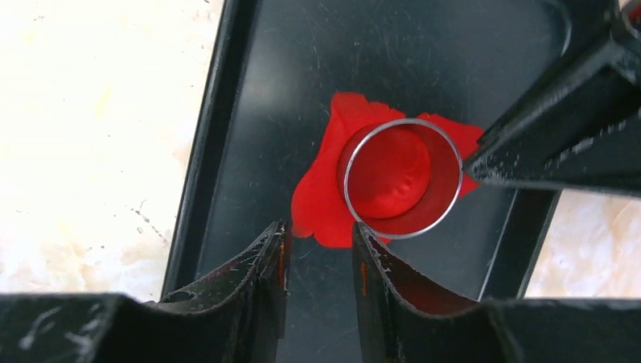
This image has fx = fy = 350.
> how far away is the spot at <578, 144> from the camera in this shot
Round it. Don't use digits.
fourteen centimetres
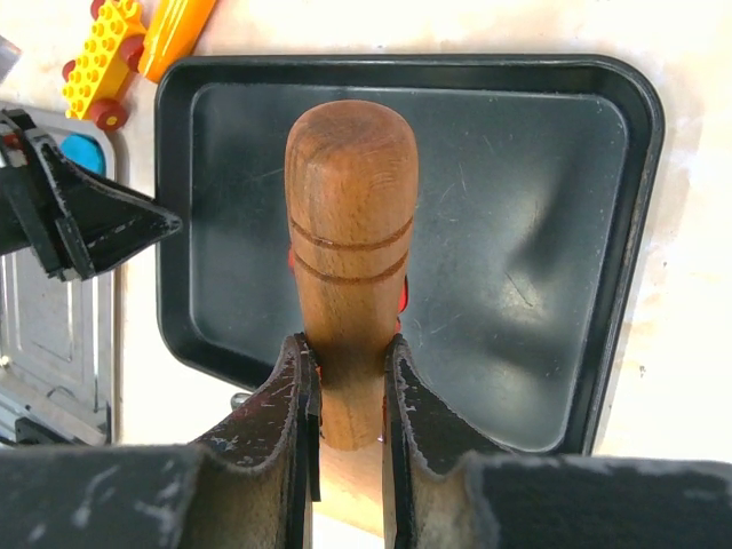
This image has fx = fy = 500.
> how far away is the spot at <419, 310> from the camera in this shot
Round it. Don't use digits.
thirty-two centimetres
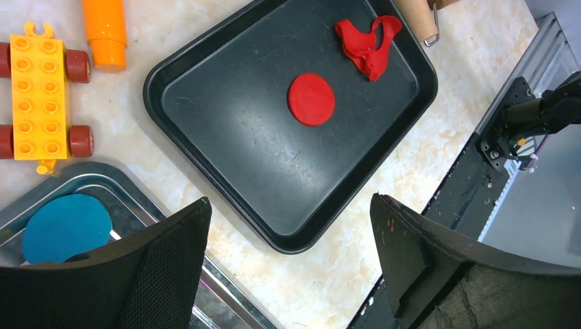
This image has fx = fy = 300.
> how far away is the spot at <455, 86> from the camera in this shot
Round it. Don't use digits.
forty-nine centimetres
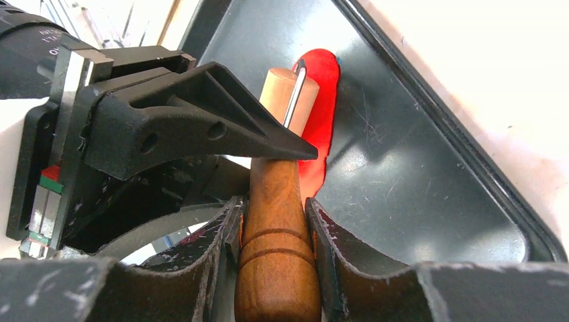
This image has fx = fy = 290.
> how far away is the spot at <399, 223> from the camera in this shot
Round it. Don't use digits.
twenty-two centimetres
